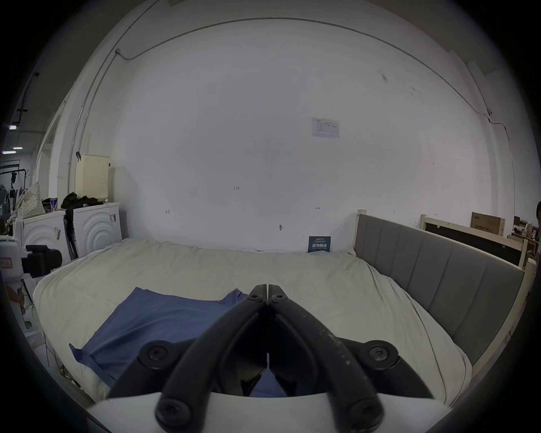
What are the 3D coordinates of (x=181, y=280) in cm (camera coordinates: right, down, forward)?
(-43.0, 30.7, 65.6)

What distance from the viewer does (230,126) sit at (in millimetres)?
1109

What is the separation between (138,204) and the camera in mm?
1231

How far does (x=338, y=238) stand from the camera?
1190 mm

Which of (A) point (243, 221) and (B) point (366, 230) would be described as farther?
(A) point (243, 221)

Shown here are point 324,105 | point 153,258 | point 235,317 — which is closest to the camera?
point 235,317

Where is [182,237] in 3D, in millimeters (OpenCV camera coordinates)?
(-762, 177, 1242)

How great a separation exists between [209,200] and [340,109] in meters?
1.310

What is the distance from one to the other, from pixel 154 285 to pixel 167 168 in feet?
3.353

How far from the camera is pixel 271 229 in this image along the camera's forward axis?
120.2 cm

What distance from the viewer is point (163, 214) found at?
1227 millimetres

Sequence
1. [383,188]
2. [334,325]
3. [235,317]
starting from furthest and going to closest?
[383,188] > [334,325] > [235,317]

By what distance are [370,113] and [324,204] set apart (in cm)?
95.8

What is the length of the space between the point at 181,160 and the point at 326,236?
1346 millimetres

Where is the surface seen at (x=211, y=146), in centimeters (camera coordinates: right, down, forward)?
(-47.0, -56.2, 113.6)

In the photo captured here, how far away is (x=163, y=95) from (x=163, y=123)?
1.230 feet

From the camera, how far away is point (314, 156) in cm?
112.0

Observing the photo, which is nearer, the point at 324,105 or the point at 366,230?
the point at 366,230

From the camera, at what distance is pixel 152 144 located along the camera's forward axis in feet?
3.763

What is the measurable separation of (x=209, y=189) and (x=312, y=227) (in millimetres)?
850

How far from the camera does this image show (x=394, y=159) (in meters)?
1.077

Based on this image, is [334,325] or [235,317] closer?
[235,317]

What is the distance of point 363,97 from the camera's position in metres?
1.012
